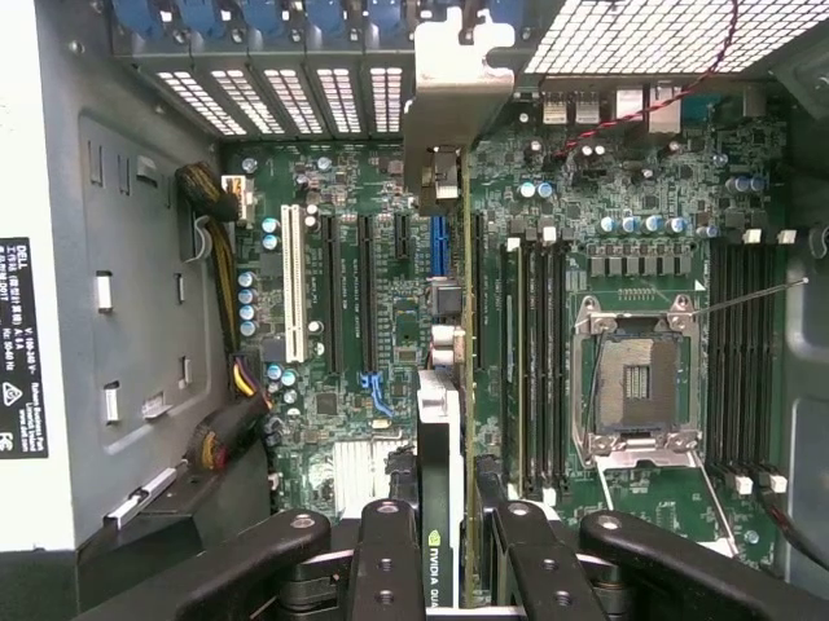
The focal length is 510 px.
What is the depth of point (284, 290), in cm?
27.7
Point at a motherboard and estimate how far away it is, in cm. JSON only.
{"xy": [605, 242], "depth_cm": 29.5}
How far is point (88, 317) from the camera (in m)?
0.162
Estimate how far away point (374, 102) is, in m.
0.231
